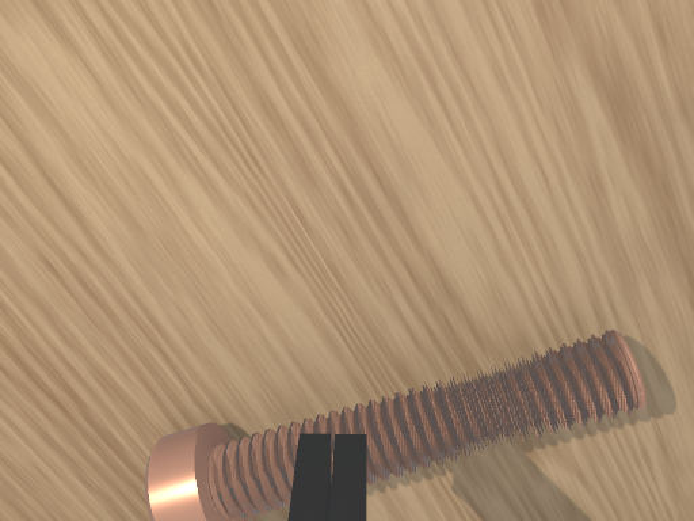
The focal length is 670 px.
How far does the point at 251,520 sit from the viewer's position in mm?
197

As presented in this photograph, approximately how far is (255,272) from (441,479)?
0.269ft

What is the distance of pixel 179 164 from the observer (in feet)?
0.49

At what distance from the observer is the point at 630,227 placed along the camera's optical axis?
15.6 centimetres

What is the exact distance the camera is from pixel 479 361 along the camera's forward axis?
0.567ft

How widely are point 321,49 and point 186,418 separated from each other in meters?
0.10

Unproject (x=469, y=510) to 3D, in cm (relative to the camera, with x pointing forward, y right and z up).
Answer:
(19.6, 3.6, -7.3)

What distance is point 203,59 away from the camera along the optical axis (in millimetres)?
139

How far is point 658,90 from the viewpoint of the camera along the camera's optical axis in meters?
0.14

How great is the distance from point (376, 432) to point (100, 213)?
0.08m

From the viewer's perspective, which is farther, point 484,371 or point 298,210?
point 484,371

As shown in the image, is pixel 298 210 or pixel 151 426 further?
pixel 151 426

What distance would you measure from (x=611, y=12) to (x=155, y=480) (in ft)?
0.47

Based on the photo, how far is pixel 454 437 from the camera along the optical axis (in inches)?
6.01

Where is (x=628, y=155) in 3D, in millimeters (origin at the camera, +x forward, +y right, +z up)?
(149, 62, 23)

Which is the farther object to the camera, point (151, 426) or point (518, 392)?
point (151, 426)

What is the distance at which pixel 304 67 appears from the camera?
14.0 centimetres
